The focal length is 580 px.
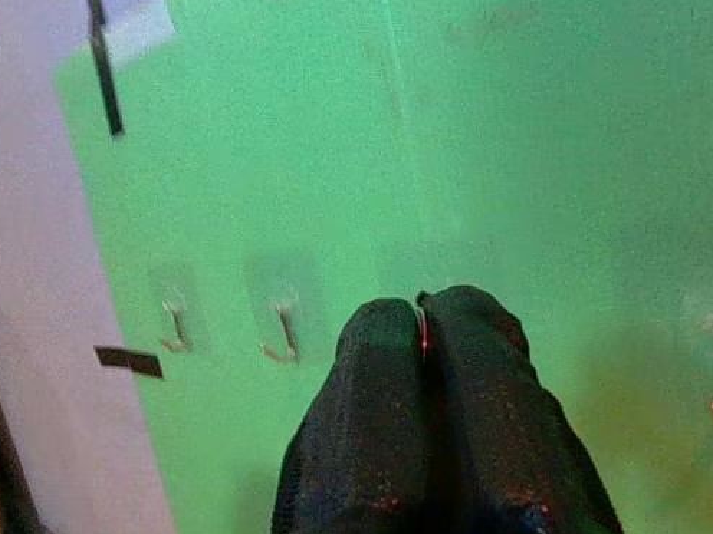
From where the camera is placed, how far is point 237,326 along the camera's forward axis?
299 millimetres

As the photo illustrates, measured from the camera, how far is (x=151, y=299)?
359 mm

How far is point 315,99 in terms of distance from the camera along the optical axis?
0.725 ft

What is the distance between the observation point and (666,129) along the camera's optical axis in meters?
0.14

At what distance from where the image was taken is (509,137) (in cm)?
17.1

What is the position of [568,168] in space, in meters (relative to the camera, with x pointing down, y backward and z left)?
(-0.028, -0.160, -0.060)

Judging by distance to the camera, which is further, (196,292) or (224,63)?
(196,292)

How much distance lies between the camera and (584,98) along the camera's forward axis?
153 mm

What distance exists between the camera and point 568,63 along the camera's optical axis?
0.504ft

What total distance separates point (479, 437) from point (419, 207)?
14.3 cm

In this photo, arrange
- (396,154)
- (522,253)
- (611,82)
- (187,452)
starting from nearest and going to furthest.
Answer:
(611,82) → (522,253) → (396,154) → (187,452)

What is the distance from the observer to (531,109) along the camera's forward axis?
164 millimetres

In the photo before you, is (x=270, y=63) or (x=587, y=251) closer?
(x=587, y=251)

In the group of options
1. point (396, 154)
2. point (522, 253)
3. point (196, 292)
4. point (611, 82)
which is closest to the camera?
point (611, 82)

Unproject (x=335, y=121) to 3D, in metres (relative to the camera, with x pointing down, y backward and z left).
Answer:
(-0.055, -0.217, 0.008)

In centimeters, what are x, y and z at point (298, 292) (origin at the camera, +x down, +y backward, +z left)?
(1.1, -25.8, 2.6)

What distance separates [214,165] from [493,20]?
0.516ft

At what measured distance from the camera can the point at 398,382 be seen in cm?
7.1

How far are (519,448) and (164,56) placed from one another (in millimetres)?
278

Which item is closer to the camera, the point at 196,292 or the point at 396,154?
the point at 396,154

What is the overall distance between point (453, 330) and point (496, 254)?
0.343 ft

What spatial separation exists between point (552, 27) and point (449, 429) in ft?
0.42
